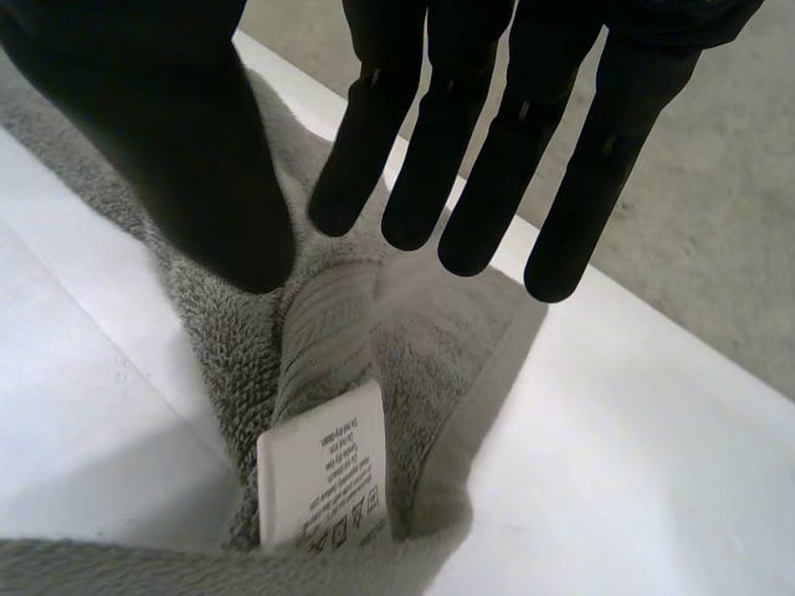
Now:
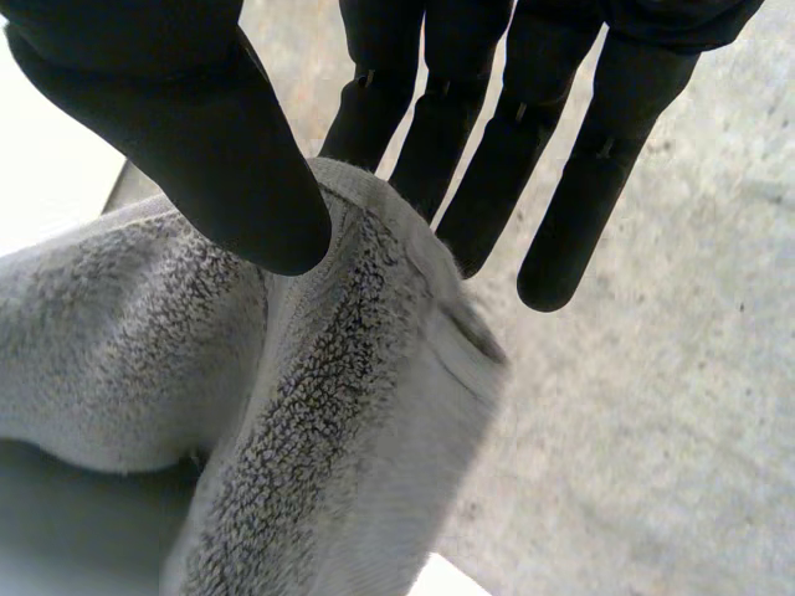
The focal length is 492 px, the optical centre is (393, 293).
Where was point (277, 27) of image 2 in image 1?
out of view
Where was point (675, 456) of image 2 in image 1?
out of view
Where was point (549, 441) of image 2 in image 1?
[732, 122]
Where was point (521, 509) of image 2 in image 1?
[682, 205]
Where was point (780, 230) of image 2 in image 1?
out of view
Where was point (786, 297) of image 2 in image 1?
out of view
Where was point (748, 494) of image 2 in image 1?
out of view
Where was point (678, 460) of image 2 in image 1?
out of view
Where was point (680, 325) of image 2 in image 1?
out of view
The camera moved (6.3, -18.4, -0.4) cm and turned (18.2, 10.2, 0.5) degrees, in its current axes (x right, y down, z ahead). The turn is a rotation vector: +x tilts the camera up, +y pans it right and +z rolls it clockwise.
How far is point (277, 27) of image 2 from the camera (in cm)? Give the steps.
Same point in image 1: out of view, so can't triangulate
Depth ≈ 77.4 cm
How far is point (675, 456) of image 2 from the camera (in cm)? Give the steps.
Same point in image 1: out of view, so can't triangulate
Depth ≈ 54.3 cm
